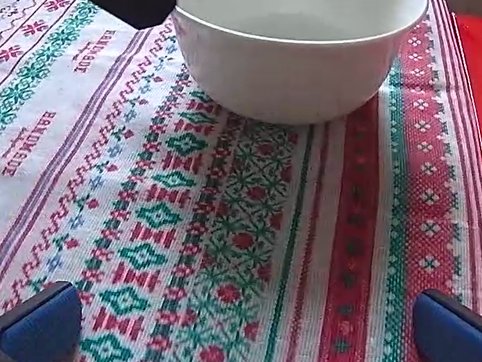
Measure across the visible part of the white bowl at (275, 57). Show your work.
Physical size ≈ 8.1 cm
Opposite edges: (174, 21), (404, 36)
Size in pixels = sqrt((404 - 174)^2 + (36 - 21)^2) = 230 px
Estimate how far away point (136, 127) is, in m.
0.211
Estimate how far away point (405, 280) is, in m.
0.162
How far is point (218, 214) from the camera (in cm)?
18.2
